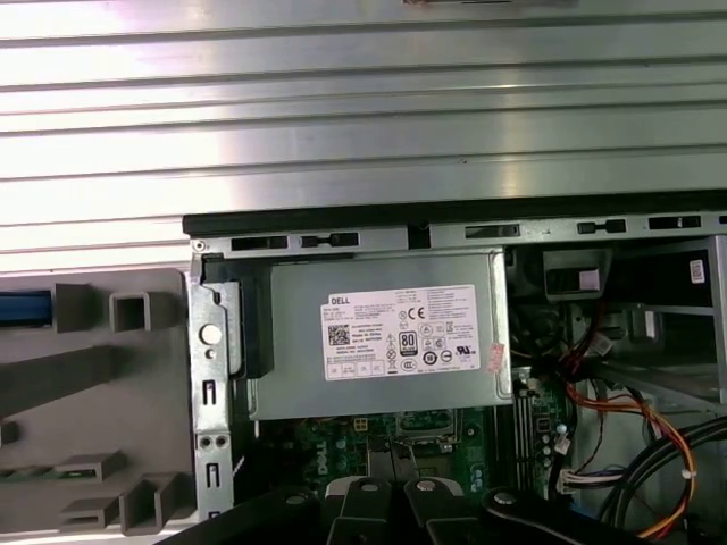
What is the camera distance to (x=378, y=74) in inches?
15.24

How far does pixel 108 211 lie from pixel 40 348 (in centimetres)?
12.5

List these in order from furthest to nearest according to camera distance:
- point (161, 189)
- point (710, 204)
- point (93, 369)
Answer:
point (161, 189), point (93, 369), point (710, 204)

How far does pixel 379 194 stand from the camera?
38.4 centimetres

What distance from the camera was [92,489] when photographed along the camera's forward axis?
1.187ft

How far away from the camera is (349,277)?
0.729ft

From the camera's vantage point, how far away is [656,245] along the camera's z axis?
0.896 feet

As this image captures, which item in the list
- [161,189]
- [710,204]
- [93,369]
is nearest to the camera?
[710,204]

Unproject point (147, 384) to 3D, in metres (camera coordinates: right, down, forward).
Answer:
(-0.179, 0.089, 0.370)

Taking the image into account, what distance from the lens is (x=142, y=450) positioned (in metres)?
0.37

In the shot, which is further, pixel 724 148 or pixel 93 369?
pixel 724 148

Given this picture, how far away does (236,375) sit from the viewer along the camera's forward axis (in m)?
0.21

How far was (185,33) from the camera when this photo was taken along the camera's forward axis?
384 mm

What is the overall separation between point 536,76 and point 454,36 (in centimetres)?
8.0

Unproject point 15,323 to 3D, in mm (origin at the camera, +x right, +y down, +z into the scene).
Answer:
(-237, 31, 302)

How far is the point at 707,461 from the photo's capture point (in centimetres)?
38.5

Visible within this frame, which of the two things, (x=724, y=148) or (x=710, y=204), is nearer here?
(x=710, y=204)

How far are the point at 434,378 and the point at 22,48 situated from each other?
0.44 m

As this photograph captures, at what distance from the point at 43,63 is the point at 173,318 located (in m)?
0.25

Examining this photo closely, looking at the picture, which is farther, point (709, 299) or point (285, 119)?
point (285, 119)

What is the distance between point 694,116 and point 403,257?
0.35 meters

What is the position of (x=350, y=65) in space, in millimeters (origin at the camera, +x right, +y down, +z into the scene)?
(-11, -183, 386)
